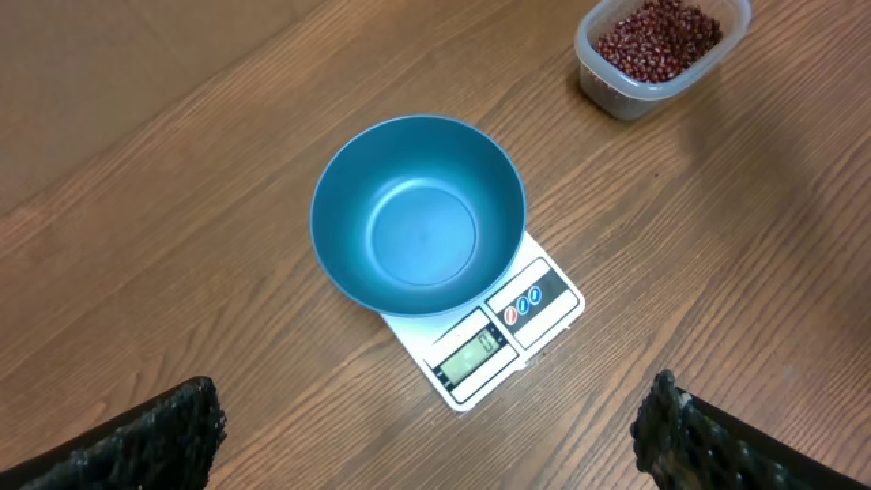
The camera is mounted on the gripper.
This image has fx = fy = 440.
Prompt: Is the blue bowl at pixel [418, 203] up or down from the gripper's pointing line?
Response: down

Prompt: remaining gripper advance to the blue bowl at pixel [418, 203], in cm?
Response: 32

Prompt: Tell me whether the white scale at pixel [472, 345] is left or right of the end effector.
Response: right

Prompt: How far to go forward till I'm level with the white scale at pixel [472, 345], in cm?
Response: 24

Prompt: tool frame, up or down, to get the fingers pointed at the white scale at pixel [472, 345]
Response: down

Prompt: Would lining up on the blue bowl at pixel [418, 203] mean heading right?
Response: No

